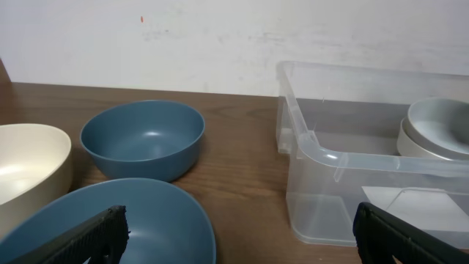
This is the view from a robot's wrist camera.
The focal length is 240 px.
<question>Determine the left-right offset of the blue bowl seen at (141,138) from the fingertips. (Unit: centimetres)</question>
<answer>Left 16.1 centimetres.</answer>
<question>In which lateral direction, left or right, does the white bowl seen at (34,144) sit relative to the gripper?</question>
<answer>Left.</answer>
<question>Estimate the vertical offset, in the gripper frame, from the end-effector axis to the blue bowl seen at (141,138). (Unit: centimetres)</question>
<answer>Down 11.3 centimetres.</answer>
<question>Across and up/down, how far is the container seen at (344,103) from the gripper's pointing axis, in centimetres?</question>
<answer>Right 20.1 centimetres, down 7.3 centimetres.</answer>
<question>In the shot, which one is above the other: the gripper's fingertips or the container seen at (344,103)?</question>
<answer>The container seen at (344,103).</answer>
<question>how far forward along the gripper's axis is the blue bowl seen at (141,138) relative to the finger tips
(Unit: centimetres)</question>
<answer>28.5 centimetres.</answer>
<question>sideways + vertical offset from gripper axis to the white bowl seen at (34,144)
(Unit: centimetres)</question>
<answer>Left 28.5 centimetres, down 8.9 centimetres.</answer>
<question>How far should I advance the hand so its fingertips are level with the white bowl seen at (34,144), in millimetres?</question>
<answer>220 millimetres.</answer>
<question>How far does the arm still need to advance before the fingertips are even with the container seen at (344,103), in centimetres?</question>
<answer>34.8 centimetres.</answer>
